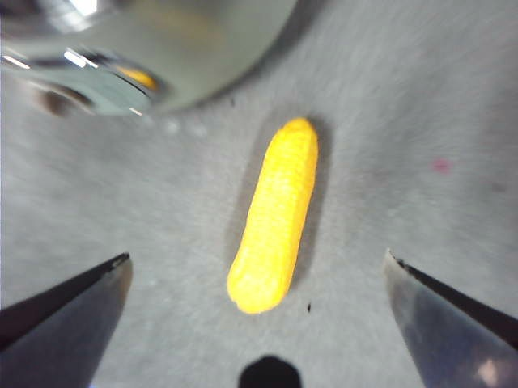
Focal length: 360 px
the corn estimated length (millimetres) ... 140
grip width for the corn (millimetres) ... 40
